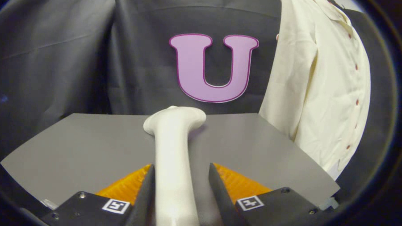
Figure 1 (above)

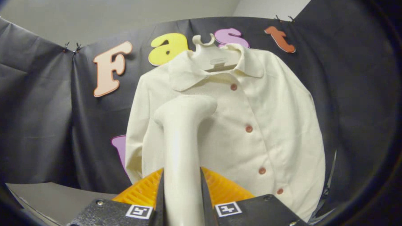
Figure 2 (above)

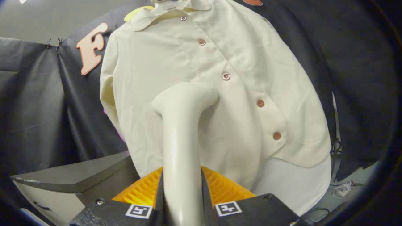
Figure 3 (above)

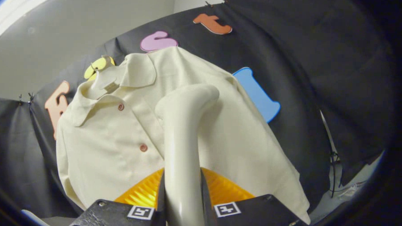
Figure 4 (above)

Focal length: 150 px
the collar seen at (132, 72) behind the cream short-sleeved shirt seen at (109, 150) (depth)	5 centimeters
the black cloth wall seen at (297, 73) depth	65 centimeters
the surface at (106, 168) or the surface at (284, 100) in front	The surface at (106, 168)
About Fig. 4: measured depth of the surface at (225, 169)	21 centimeters
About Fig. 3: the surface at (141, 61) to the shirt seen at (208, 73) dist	14 centimeters
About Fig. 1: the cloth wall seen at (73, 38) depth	25 centimeters
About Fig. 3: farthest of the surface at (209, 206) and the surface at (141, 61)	The surface at (141, 61)
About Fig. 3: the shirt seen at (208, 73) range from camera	26 centimeters
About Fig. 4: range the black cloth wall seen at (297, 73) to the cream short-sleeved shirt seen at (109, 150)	88 centimeters
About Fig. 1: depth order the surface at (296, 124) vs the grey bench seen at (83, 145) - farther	The surface at (296, 124)
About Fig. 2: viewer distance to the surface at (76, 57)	65 centimeters
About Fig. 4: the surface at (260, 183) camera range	19 centimeters
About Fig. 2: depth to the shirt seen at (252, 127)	27 centimeters
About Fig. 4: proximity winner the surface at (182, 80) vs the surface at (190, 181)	The surface at (190, 181)
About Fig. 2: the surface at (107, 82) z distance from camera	62 centimeters
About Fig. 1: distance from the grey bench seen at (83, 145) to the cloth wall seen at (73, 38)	36 centimeters
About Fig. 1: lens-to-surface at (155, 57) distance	48 centimeters
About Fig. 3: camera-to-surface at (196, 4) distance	28 centimeters
